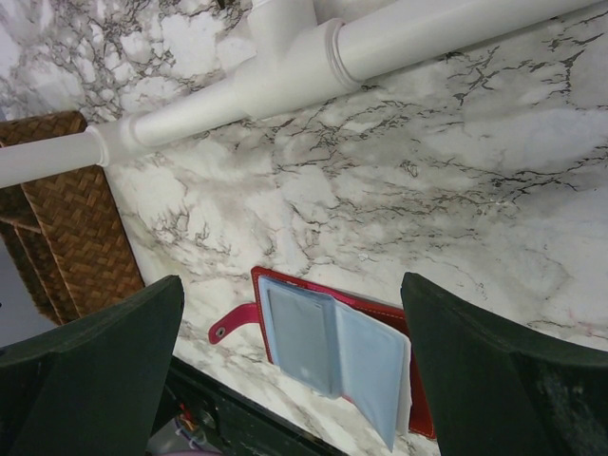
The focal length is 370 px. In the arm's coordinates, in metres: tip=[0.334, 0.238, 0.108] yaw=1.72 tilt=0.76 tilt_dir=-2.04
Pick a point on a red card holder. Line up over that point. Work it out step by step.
Red card holder: pixel (245, 313)
Where the gripper would land: (393, 207)
Offset right in the picture ≈ -0.125 m
Offset up in the picture ≈ -0.130 m
Picture right, in the arm's axes = (cos(yaw), sin(yaw)) = (cos(1.72), sin(1.72)) = (-0.149, 0.989)
Picture up, in the arm's axes = (-sin(yaw), cos(yaw)) = (-0.989, -0.149)
Move = offset right * picture right + offset up * picture up = -0.125 * (-0.149, 0.989) + (-0.130) * (-0.989, -0.149) = (0.147, -0.104) m
New position = tip + move = (0.334, 0.238) + (0.147, -0.104) = (0.481, 0.134) m
Length of the move = sqrt(0.147^2 + (-0.104)^2) = 0.180 m
Lined up before moving (within 0.02 m)? 0.180 >= 0.02, so no
